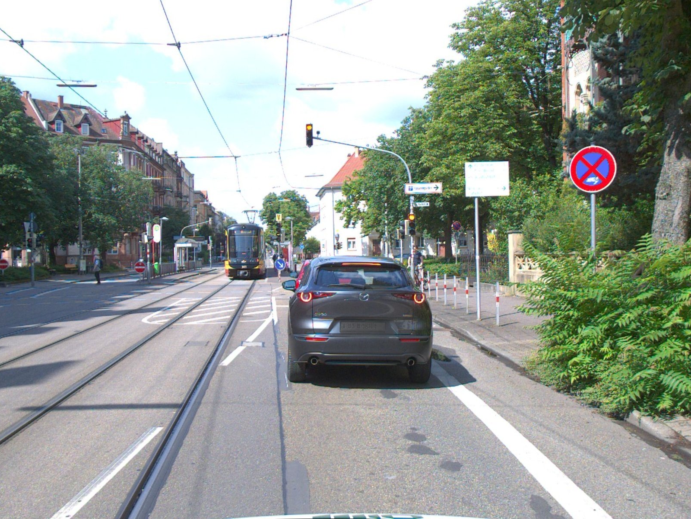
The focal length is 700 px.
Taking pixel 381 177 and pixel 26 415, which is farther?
pixel 381 177

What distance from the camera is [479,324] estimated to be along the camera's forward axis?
15395mm

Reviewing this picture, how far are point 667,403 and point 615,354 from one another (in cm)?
109

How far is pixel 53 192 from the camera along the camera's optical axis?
53.6m

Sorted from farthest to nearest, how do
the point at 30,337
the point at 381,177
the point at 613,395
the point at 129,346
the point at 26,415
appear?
the point at 381,177
the point at 30,337
the point at 129,346
the point at 613,395
the point at 26,415

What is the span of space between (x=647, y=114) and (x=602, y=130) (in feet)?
15.6

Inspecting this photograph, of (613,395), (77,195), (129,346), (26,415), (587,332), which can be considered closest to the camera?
(26,415)

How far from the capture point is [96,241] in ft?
236

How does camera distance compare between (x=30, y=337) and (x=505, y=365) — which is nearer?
(x=505, y=365)

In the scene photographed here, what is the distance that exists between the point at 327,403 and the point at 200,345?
460 cm

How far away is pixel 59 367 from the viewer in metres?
9.79

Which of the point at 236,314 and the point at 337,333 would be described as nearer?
the point at 337,333

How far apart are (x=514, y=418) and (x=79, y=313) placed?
1625cm

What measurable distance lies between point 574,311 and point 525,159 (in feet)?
92.2

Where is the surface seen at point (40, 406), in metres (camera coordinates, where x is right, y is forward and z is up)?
(-3.14, 7.13, -1.45)

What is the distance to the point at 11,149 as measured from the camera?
47300 mm

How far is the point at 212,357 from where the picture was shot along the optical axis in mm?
10442

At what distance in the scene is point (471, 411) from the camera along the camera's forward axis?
23.8 feet

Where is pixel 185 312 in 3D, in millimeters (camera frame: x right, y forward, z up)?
(-4483, 19426, -1409)

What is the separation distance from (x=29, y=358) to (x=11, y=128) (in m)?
40.7

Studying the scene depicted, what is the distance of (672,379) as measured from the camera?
6.70 metres

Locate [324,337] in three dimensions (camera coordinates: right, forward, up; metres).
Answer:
(-0.25, 8.07, -0.87)

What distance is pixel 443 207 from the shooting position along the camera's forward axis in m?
48.5
